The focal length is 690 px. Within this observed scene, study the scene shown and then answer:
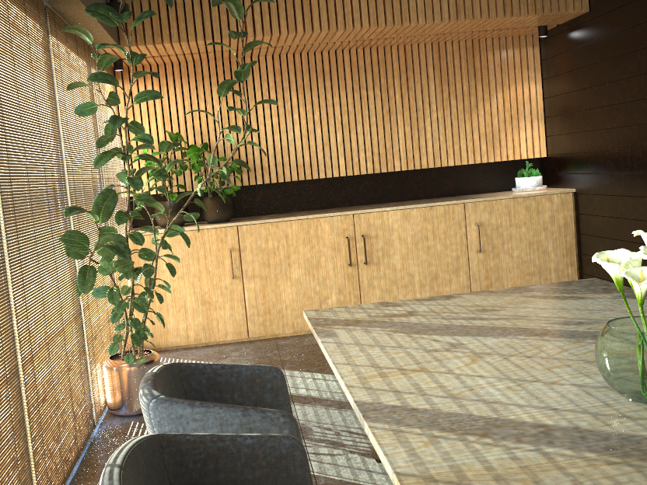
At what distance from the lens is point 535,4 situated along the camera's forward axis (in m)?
6.89

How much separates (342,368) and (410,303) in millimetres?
1249

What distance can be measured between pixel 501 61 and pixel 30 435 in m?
6.54

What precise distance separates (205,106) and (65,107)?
116 inches

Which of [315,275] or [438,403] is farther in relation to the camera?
[315,275]

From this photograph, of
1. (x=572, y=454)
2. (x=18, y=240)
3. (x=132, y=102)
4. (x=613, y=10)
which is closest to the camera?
(x=572, y=454)

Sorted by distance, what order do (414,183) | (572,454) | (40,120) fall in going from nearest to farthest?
(572,454), (40,120), (414,183)

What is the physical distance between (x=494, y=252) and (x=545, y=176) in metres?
1.39

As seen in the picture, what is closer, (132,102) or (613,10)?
(613,10)

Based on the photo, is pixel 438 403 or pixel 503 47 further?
pixel 503 47

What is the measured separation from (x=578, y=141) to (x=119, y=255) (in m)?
5.24

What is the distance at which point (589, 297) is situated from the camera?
3.79 metres

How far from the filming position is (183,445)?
2.33 m

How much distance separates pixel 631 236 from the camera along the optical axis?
6.71 metres

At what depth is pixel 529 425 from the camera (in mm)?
2116

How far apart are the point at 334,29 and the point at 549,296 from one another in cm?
378

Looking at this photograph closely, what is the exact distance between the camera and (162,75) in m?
7.53

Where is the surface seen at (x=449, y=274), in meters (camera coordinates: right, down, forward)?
(1.36, 0.35, 7.56)

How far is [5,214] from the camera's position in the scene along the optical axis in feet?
11.3

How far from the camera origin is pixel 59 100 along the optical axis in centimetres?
481

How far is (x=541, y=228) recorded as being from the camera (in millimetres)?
7652

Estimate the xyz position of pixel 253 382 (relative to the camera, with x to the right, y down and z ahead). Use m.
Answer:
(-0.33, 0.67, 3.28)

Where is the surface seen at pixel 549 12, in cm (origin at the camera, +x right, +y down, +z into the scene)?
(224, -229, 689)
